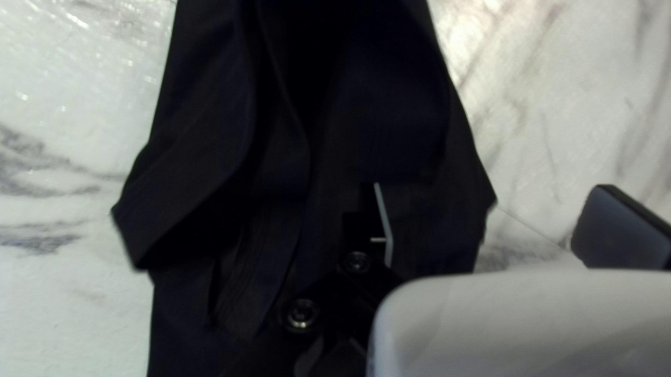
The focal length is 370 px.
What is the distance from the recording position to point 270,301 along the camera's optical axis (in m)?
0.197

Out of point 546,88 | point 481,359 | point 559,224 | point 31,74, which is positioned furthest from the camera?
point 559,224

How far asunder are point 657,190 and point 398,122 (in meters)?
0.209

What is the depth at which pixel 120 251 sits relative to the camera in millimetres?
207

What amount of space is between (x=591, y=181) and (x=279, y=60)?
0.222m

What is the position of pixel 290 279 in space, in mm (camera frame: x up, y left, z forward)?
(-48, 18, 198)

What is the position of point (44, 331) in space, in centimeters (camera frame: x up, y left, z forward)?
(-8.1, 16.1, 21.1)

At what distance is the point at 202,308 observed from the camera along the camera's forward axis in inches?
7.78

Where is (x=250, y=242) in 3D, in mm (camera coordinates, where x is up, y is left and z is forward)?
(-28, 40, 199)

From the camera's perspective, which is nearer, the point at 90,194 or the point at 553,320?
the point at 553,320

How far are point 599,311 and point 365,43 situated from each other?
0.160 metres

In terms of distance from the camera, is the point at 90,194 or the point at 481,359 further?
the point at 90,194

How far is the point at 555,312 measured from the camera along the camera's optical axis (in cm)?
7.1

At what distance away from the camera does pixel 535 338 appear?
0.066 metres

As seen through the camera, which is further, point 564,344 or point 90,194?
point 90,194

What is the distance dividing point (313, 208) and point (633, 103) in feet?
0.729

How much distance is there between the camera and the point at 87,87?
183 millimetres

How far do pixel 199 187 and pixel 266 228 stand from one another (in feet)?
0.138

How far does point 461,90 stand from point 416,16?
52mm

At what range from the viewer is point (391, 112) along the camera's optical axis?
194mm

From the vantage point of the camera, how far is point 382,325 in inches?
2.89

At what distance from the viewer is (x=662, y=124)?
0.809ft

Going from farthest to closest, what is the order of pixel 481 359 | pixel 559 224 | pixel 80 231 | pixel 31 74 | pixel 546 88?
pixel 559 224 → pixel 546 88 → pixel 80 231 → pixel 31 74 → pixel 481 359
